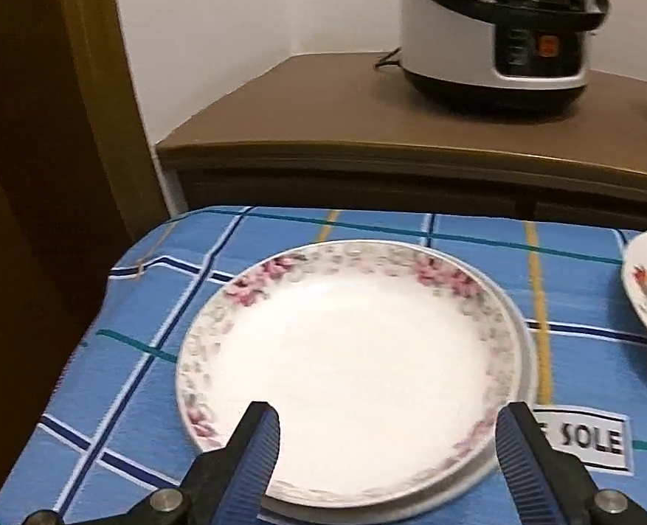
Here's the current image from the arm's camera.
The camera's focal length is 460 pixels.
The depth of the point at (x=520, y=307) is 26.8 centimetres.
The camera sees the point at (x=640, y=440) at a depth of 18.2 centimetres.
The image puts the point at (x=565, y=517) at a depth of 6.3 centimetres.
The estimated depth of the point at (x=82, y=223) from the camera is 44.1 centimetres.
